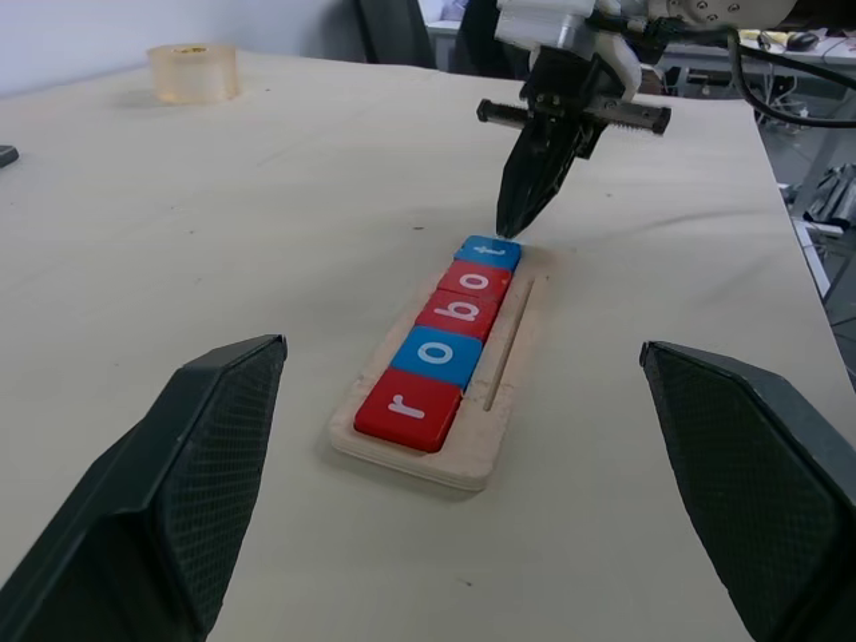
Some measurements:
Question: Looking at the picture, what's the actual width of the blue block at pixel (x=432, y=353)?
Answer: 32 mm.

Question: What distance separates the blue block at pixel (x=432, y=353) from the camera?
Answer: 223 mm.

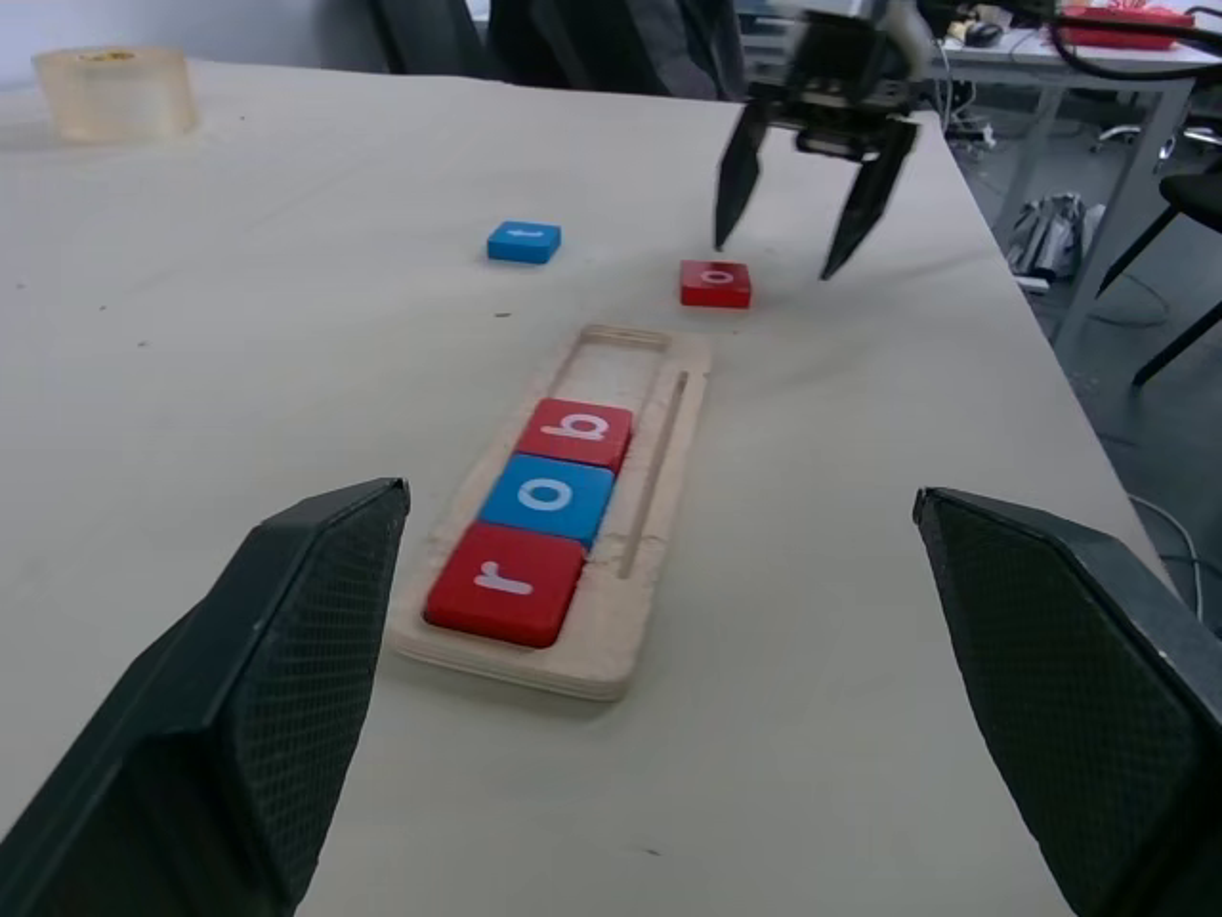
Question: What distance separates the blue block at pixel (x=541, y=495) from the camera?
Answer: 197 mm.

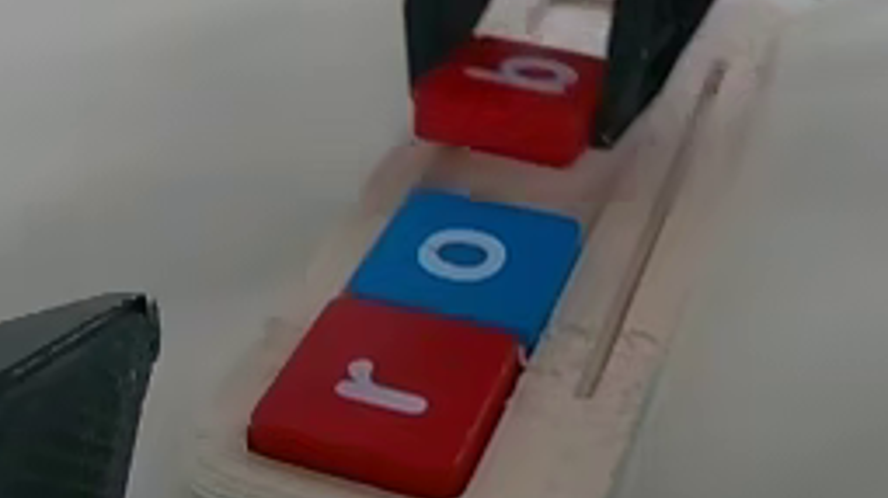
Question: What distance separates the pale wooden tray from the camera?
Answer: 232 mm.

